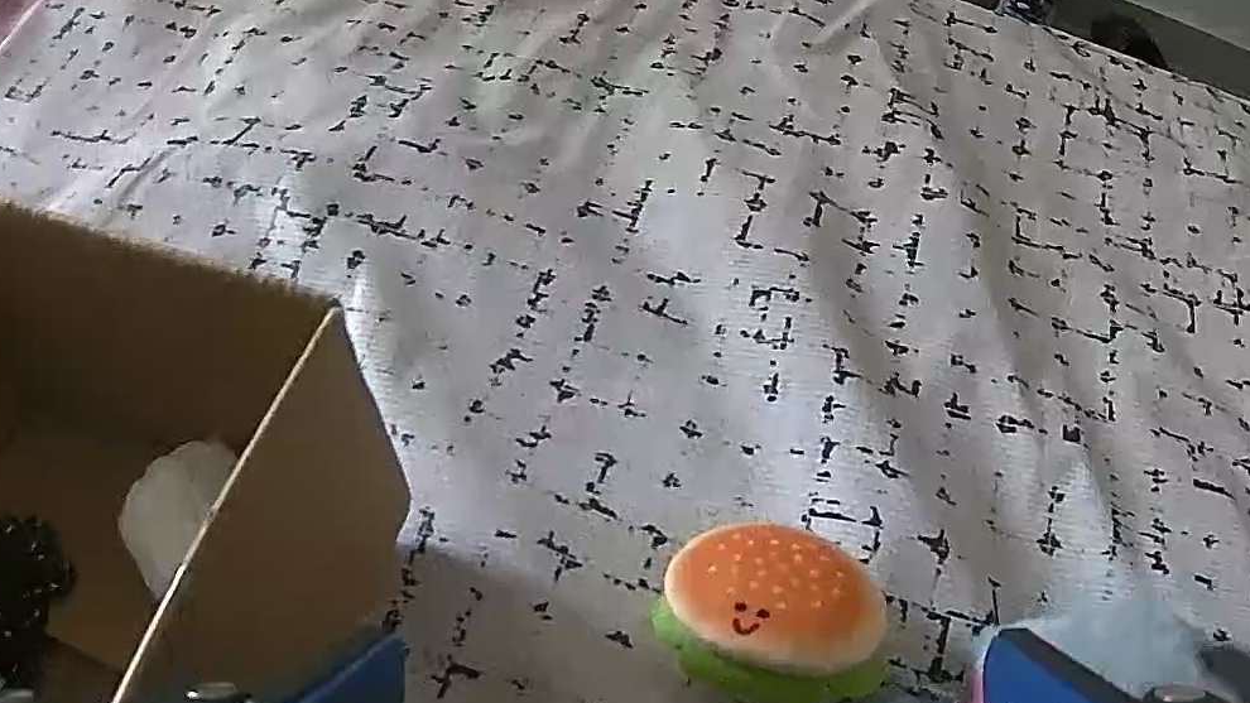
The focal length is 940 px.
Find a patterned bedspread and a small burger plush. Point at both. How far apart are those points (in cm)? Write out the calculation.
Patterned bedspread: at (677, 234), depth ≈ 33.8 cm
Small burger plush: at (768, 610), depth ≈ 22.9 cm
Gap across the image ≈ 11.7 cm
Depth gap = 33.8 − 22.9 = 10.9 cm
Distance = √(gap across the image² + depth gap²) = √(11.7² + 10.9²) = 16.0 cm
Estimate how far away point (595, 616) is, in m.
0.25
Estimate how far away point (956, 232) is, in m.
0.35
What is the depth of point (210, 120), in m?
0.35
